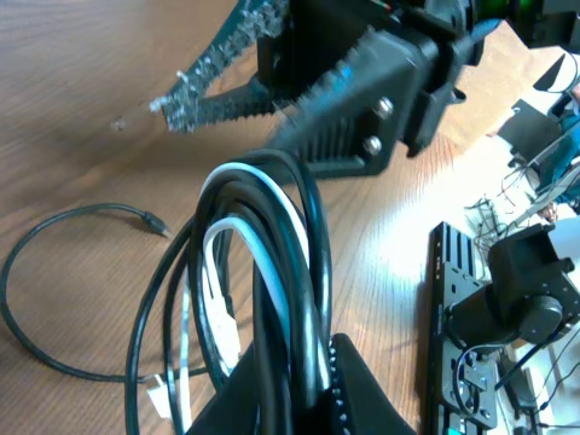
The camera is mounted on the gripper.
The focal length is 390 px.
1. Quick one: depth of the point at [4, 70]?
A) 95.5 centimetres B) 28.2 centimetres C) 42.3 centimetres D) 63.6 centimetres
C
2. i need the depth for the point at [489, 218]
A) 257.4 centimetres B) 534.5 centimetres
A
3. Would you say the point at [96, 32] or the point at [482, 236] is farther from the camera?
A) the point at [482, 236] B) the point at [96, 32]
A
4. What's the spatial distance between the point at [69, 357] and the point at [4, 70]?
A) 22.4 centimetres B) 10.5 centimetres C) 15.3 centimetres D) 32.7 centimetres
D
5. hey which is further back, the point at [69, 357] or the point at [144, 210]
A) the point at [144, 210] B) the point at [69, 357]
A
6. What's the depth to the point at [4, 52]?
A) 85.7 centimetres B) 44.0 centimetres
B
